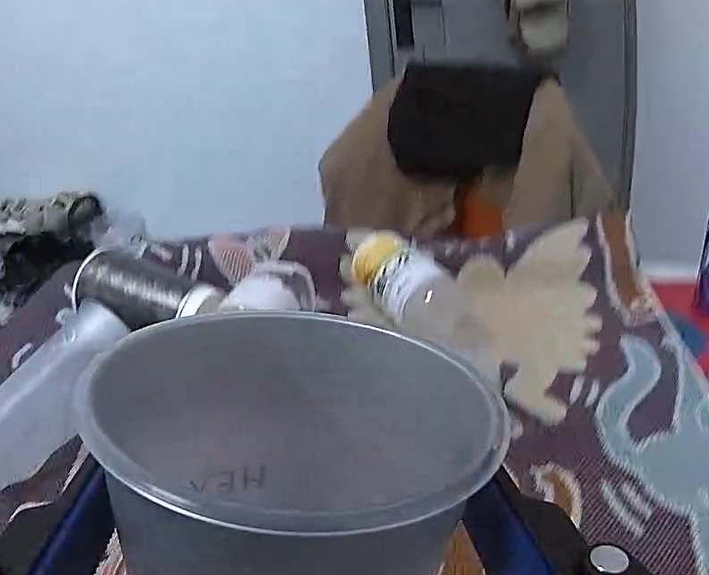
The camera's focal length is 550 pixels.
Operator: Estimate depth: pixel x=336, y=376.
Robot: around 0.135 m
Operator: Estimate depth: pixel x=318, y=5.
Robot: around 1.566 m
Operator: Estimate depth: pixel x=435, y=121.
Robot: around 1.003 m
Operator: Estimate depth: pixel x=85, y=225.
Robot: around 1.797 m
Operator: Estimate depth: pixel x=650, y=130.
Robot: around 1.546 m
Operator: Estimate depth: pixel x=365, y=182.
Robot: around 1.103 m
